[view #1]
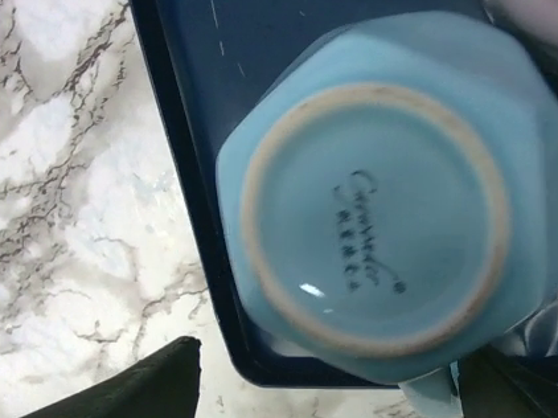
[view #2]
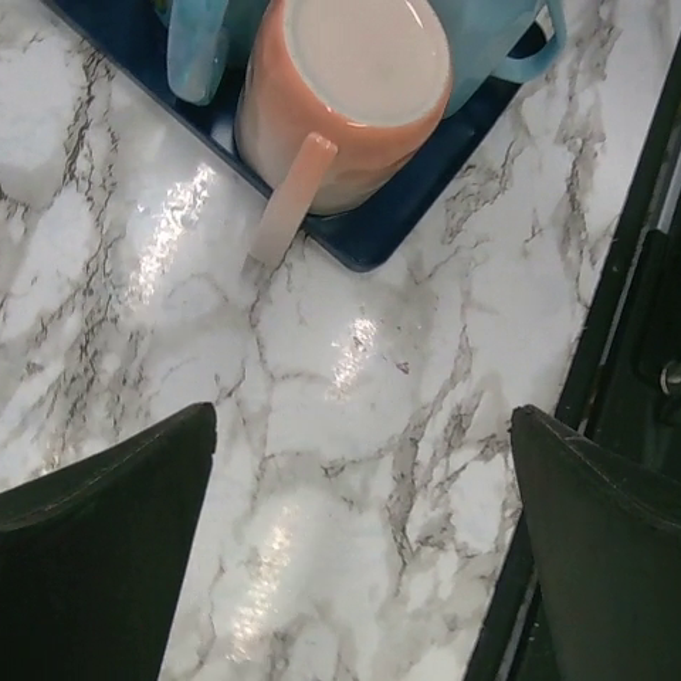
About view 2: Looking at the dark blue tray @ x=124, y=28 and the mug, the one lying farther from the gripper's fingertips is the dark blue tray.
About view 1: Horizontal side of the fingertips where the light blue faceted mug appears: right
